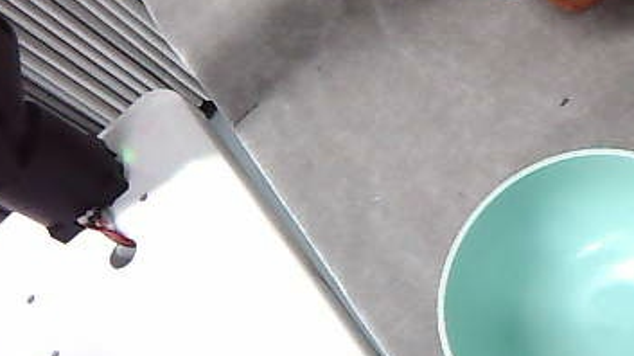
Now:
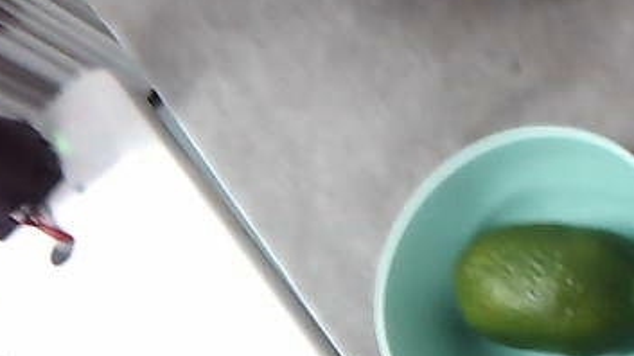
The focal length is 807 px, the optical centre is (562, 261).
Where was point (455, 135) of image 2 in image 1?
[506, 160]
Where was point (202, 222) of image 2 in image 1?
[259, 232]
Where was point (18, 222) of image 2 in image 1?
[82, 225]
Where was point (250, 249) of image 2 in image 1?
[305, 258]
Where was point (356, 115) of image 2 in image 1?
[412, 139]
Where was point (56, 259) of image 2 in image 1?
[115, 262]
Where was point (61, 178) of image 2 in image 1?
[126, 187]
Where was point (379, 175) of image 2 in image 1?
[432, 194]
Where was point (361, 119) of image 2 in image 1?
[417, 143]
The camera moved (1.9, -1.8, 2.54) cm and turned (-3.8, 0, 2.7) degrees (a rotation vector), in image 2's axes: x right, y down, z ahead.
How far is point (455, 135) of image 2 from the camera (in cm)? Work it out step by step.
In image 1: (506, 160)
Lens distortion: small
Without the rotation = (506, 160) rotated by (3.8, 0, -2.7) degrees = (499, 108)
Shift in x = 499 - 455 = 44 px
Pixels from centre = 499 - 562 = -63 px
Depth = (focal length * move right - pixels from centre * move ahead) / shift = (807 * 1.9 - (-63) * 2.54) / 44 = (1533.3 - (-160.02)) / 44 = 1693.32 / 44 = 38.5 cm
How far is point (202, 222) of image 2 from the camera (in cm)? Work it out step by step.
In image 1: (259, 232)
Lens distortion: small
Without the rotation = (259, 232) rotated by (3.8, 0, -2.7) degrees = (255, 193)
Shift in x = 255 - 202 = 53 px
Pixels from centre = 255 - 562 = -307 px
Depth = (focal length * move right - pixels from centre * move ahead) / shift = (807 * 1.9 - (-307) * 2.54) / 53 = (1533.3 - (-779.78)) / 53 = 2313.08 / 53 = 43.6 cm
